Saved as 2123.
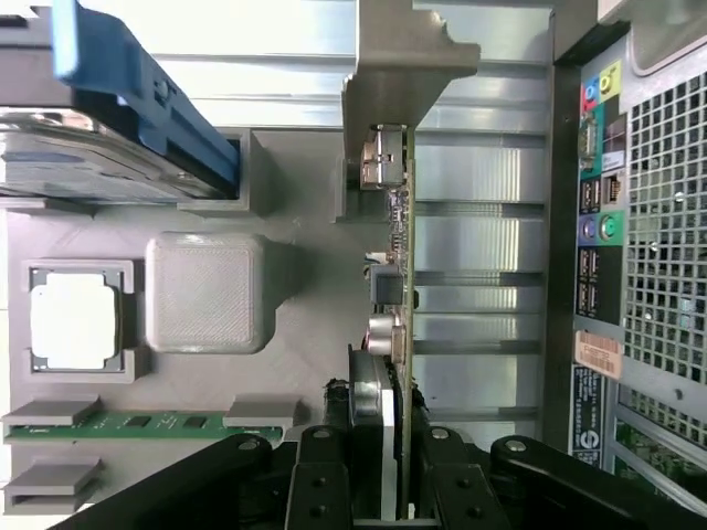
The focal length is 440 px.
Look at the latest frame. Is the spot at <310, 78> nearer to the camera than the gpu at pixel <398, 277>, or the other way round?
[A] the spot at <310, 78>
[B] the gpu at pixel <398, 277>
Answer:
B
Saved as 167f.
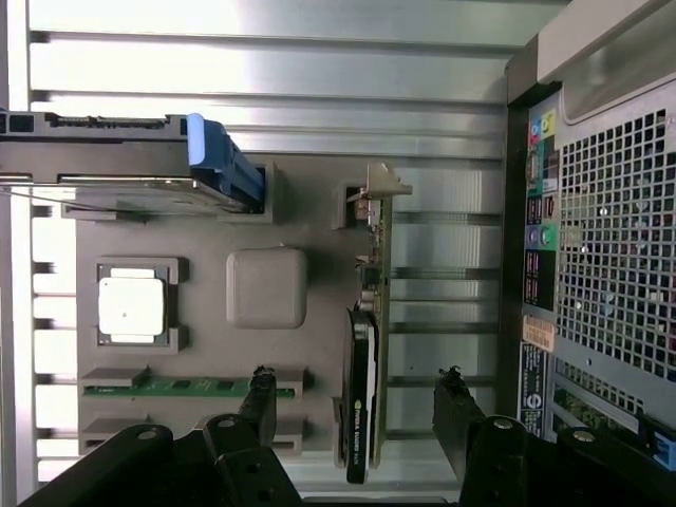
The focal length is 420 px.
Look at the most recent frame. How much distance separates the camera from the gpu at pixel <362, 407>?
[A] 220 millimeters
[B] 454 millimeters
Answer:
A
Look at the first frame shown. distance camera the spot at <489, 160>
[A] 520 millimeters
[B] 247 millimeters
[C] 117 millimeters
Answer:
B
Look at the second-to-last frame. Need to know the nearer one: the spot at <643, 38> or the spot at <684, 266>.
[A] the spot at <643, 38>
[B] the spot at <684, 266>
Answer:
B
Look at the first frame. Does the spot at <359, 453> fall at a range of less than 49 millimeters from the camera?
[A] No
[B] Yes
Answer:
A
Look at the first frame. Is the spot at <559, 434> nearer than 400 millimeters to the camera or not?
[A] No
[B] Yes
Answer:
B
